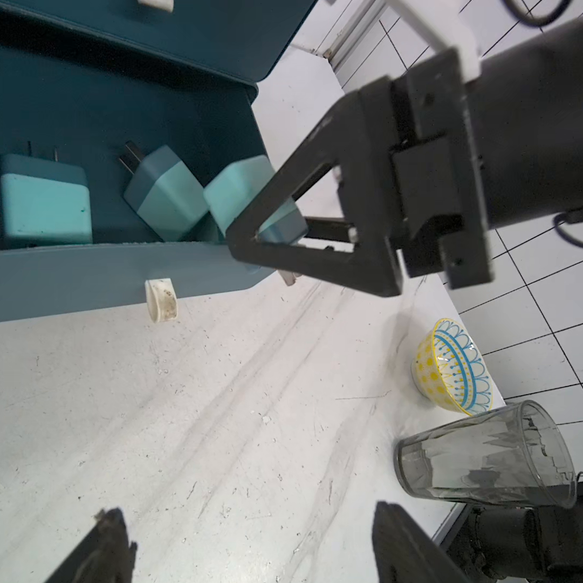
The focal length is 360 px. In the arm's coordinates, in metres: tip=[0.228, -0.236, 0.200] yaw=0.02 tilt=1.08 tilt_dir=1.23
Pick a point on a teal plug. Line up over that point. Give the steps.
Teal plug: pixel (46, 195)
Where the gripper would land: (83, 522)
Error right in the picture ≈ -0.067 m
Error up in the picture ≈ 0.108 m
Picture right, in the arm's axes = (cos(yaw), sin(yaw)) = (cos(0.02), sin(0.02)) = (1.000, 0.020)
Picture up, in the arm's axes = (-sin(yaw), cos(yaw)) = (-0.020, 1.000)
Move = error right × picture right + error up × picture up = -0.067 × (1.000, 0.020) + 0.108 × (-0.020, 1.000) = (-0.069, 0.107) m
Target = tip + move = (0.228, -0.236) + (-0.069, 0.107) = (0.159, -0.129) m
Distance to move = √((-0.069)² + 0.107²) = 0.127 m
Lined up already (within 0.02 m)? 0.127 ≥ 0.02, so no
